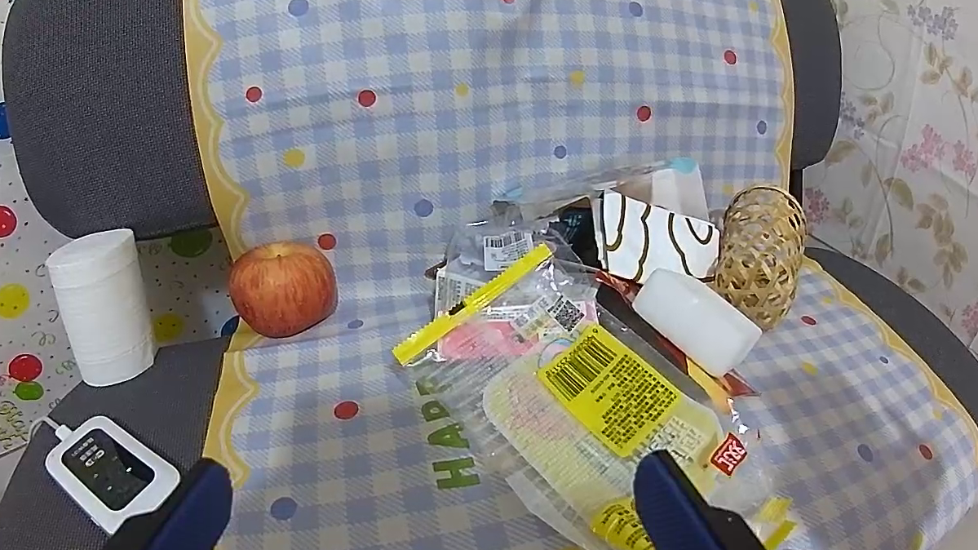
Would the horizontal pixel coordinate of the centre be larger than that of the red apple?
Yes.
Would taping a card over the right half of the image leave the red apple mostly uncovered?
Yes.
